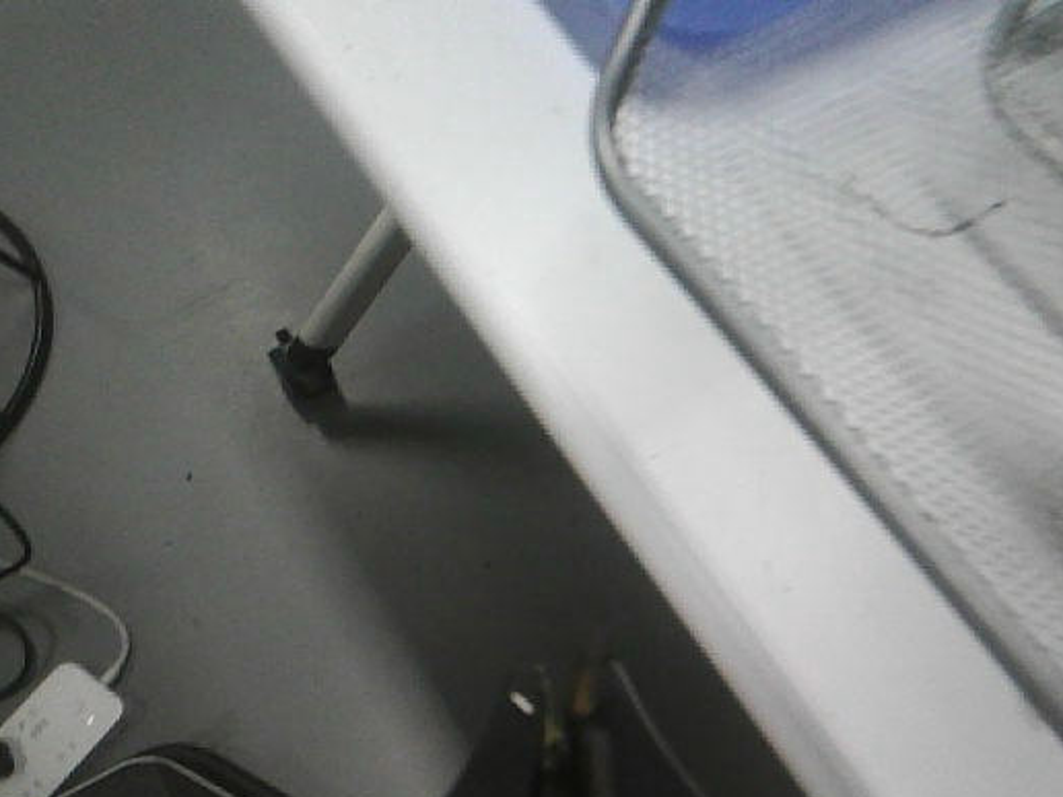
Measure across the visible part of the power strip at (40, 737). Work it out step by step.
Actual span: about 7.8 cm
Opposite edges: (13, 712), (74, 768)
Span in the image = sqrt((74 - 13)^2 + (768 - 712)^2) = 83 px
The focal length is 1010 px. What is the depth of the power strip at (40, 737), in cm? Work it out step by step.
Distance = focal length * actual span / span in the image = 1010 * 7.8 / 83 = 94.9 cm
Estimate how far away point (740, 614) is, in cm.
24.8
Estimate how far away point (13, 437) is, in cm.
103.2
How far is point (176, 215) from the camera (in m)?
1.132
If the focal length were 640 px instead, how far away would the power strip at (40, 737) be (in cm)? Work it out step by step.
Distance = focal length * actual span / span in the image = 640 * 7.8 / 83 = 60.1 cm
